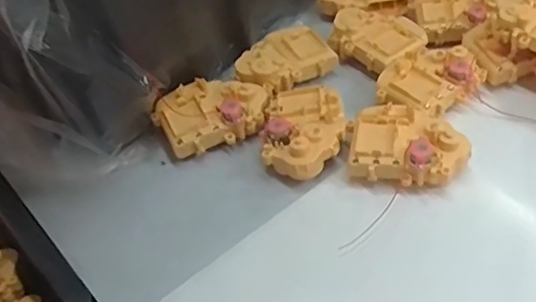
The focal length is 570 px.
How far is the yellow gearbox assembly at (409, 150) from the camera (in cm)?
47.4
